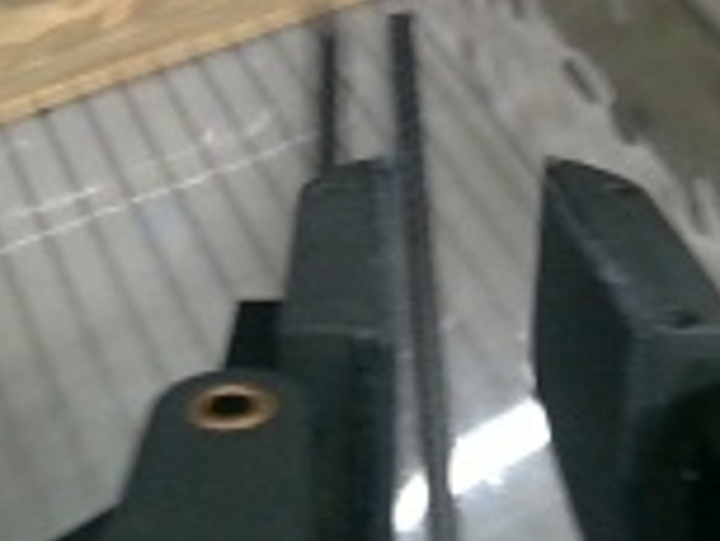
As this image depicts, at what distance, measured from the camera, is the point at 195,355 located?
21.9 centimetres

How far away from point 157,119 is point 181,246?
0.038 metres

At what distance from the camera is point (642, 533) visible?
0.081 metres

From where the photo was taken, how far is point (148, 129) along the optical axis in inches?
9.82

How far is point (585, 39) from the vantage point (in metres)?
0.207

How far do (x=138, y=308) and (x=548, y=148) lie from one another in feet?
0.330

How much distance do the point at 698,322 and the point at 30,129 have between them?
8.04 inches

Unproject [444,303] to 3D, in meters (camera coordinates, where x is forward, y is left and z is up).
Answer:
(0.227, -0.019, -0.007)

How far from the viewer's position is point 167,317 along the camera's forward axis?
0.733 feet

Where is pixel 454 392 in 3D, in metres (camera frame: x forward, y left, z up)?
(0.216, -0.020, -0.025)

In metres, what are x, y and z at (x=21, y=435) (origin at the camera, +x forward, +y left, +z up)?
(0.209, 0.068, -0.033)

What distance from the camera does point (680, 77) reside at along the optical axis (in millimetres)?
186

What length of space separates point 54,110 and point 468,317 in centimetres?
11.4

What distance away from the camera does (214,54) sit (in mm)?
262

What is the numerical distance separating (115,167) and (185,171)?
1.7cm

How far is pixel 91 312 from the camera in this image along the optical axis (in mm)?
224

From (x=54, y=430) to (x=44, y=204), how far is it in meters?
0.056

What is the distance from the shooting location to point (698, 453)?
78mm
